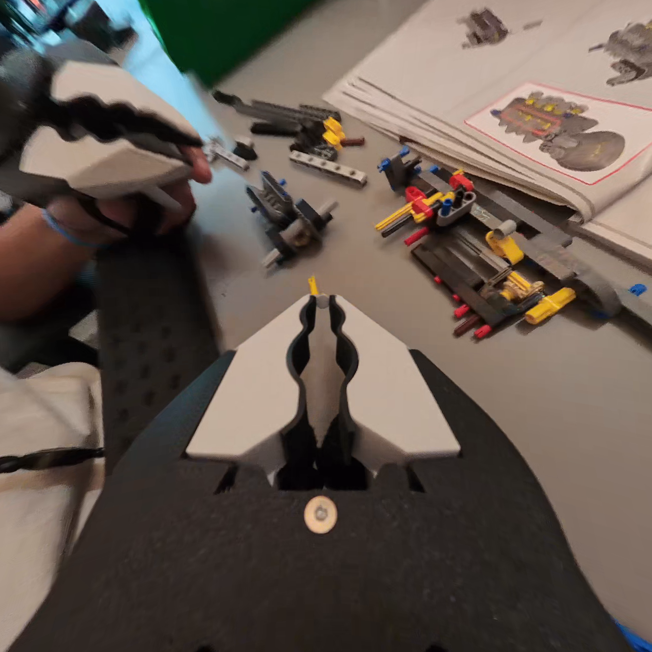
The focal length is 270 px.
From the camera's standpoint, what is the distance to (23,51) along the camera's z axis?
154 millimetres

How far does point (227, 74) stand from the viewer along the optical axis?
1.209 ft

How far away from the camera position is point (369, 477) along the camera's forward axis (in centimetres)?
14.5

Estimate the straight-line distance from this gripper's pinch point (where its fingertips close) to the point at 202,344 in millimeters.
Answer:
106

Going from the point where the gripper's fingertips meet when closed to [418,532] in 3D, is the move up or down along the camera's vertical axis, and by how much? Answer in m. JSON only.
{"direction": "down", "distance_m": 0.051}

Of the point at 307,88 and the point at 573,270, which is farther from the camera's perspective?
the point at 307,88

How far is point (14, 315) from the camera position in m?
0.34

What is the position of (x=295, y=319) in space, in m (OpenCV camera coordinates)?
(-0.013, -0.003, 0.112)

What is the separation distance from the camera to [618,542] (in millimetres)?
110

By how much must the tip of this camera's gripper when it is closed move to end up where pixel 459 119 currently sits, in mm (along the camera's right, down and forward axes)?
(99, -136, 48)

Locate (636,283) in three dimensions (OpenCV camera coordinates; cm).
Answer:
(15.6, -2.2, 13.7)

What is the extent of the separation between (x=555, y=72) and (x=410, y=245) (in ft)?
0.52

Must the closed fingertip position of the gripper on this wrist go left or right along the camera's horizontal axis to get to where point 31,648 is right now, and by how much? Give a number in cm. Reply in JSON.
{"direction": "left", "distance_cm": 4.1}

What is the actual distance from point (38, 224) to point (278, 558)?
39.6 centimetres

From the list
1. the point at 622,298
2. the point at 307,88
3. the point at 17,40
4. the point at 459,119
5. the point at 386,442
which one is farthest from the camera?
the point at 17,40

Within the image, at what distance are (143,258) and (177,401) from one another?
23.1 cm

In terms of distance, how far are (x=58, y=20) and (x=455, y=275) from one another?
165.0 centimetres

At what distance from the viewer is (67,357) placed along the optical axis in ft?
1.35

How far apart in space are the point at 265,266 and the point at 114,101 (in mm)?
114

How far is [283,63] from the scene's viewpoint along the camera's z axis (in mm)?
330

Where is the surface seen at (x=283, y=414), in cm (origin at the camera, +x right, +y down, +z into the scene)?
(-1.1, 2.3, 7.3)

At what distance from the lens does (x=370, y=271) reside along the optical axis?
0.628 feet

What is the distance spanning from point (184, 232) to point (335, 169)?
0.16 metres

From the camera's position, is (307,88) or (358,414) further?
(307,88)

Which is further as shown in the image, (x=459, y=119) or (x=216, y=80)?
(x=216, y=80)

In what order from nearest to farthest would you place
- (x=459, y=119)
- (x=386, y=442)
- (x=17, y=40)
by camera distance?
(x=386, y=442) → (x=459, y=119) → (x=17, y=40)

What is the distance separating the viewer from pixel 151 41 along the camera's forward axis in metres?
0.52
